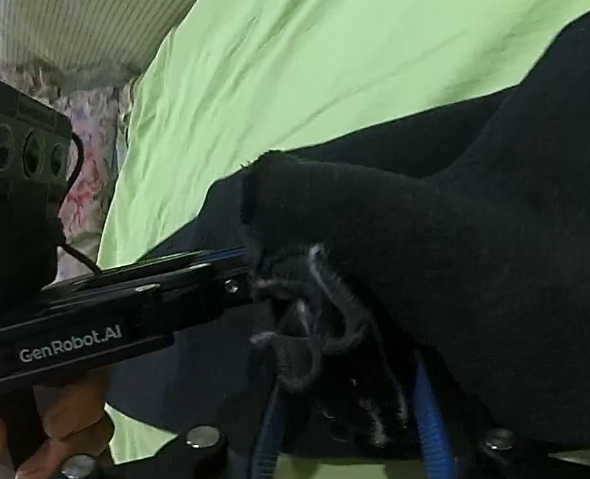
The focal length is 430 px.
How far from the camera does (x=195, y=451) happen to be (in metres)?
0.07

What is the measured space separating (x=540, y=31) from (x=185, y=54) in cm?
40.4

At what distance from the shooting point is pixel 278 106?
0.29 metres

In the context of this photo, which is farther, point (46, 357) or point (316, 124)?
point (316, 124)

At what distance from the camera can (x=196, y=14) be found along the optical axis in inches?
17.02

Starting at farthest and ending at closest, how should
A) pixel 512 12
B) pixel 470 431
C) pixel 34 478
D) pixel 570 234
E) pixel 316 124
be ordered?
pixel 316 124 → pixel 512 12 → pixel 34 478 → pixel 570 234 → pixel 470 431

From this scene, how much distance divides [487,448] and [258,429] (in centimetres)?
4.8

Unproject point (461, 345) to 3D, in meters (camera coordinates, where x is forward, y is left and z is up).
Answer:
(0.111, -0.047, -0.030)

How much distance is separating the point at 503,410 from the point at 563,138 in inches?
3.20

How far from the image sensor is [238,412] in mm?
91

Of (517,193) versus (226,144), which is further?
(226,144)

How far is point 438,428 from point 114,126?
657 mm

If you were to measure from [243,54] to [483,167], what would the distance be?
280 mm

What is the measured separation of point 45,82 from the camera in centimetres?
57.7

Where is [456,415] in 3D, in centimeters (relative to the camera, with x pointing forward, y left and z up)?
(8.3, -3.5, -3.9)

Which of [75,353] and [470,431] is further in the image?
[75,353]

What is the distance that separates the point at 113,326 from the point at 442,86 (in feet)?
0.54

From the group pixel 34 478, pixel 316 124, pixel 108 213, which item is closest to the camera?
pixel 34 478

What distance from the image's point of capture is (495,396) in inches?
4.14

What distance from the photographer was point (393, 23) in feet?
0.69

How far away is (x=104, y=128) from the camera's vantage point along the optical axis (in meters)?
0.60

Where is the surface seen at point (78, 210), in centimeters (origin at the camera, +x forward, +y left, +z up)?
(57.9, 32.6, 4.4)

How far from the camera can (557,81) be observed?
104mm
